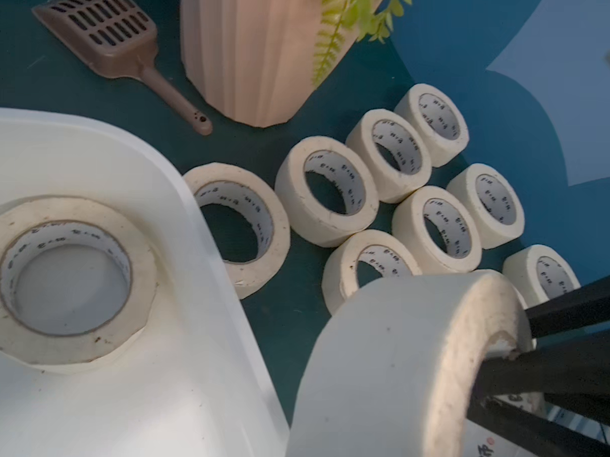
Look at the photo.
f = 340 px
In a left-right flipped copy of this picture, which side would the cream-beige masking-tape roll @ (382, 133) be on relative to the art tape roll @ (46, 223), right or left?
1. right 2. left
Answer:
2. left
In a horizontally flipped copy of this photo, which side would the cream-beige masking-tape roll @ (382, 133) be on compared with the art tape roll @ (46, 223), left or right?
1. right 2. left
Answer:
2. left
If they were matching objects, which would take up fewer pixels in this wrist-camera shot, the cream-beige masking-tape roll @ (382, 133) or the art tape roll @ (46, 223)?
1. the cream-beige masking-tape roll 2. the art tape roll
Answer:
1. the cream-beige masking-tape roll
